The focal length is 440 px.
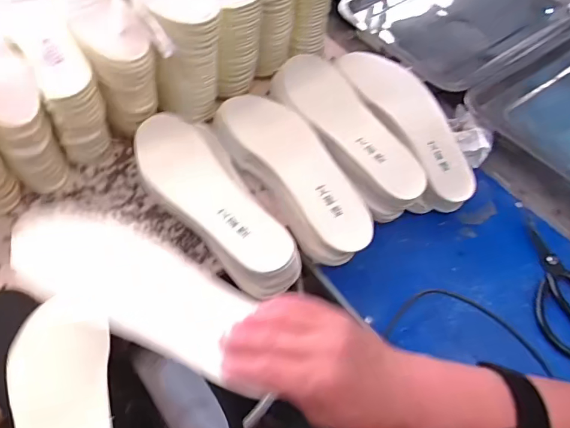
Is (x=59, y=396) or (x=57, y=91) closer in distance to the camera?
(x=59, y=396)

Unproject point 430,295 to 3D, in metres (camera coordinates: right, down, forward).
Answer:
(0.171, 0.101, 0.562)

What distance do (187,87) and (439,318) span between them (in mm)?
423

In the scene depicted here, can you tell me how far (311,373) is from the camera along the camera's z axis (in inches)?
10.72

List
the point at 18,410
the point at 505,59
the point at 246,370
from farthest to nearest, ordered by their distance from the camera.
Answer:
the point at 505,59, the point at 18,410, the point at 246,370

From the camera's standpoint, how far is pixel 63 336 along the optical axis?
343 mm

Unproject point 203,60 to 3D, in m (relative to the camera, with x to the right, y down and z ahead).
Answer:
(-0.102, -0.186, 0.530)

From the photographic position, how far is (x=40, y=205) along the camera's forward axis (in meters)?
0.525

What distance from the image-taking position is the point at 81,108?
477 millimetres

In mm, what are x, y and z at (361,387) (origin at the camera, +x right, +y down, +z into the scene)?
(47, 113, 288)

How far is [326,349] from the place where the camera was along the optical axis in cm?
27.8

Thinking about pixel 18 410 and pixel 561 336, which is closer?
pixel 18 410

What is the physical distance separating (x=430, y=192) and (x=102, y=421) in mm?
472

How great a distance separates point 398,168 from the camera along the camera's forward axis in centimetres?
57.6

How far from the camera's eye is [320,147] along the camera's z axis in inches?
22.53

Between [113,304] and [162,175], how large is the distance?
19.1 cm

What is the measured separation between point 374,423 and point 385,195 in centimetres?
30.8

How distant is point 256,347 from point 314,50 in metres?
0.545

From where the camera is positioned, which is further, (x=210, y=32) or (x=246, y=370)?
(x=210, y=32)

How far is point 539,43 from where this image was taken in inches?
32.56

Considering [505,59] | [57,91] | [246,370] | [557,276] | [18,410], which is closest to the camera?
[246,370]

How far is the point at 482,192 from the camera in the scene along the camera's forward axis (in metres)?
0.659

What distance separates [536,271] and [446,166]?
173 millimetres
